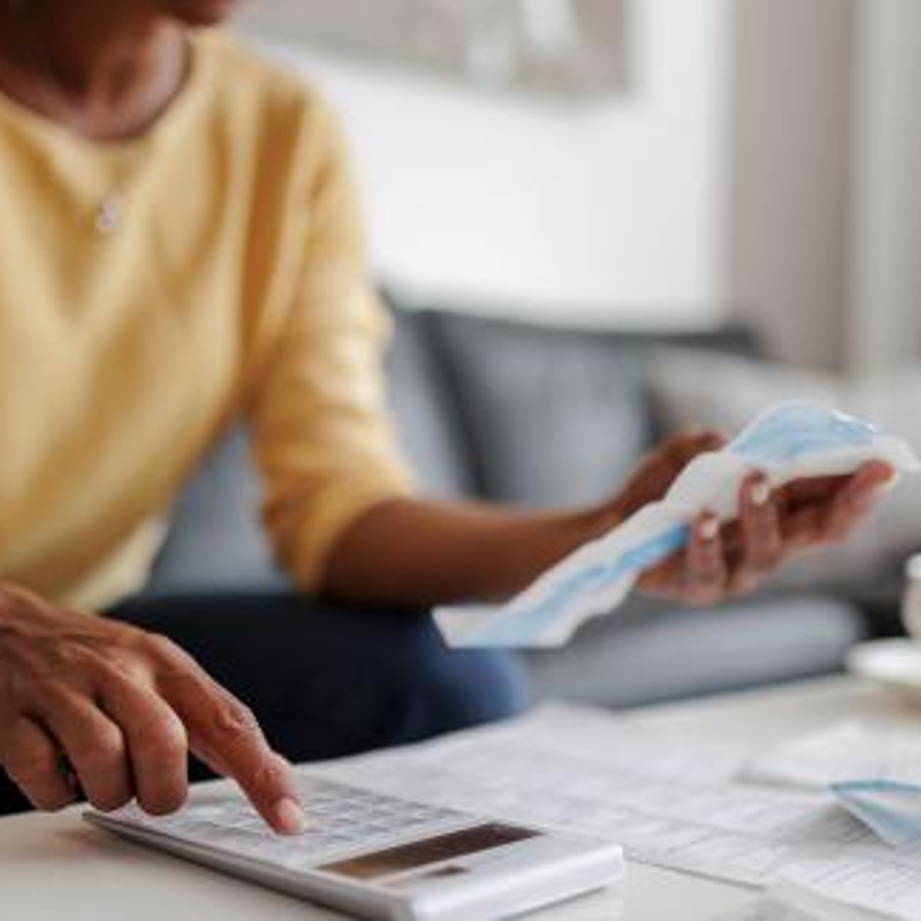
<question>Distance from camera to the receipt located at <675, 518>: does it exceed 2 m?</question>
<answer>No.</answer>
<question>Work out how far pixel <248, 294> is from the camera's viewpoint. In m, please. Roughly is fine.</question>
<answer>1.5 m.</answer>
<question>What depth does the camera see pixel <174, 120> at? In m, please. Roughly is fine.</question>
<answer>1.5 m.</answer>
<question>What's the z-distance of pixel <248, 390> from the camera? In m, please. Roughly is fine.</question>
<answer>1.6 m.</answer>
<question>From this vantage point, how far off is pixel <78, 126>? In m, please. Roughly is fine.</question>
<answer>1.5 m.</answer>
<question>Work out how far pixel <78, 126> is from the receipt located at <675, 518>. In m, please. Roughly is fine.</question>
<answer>0.5 m.</answer>
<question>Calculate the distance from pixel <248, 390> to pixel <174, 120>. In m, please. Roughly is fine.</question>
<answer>0.2 m.</answer>
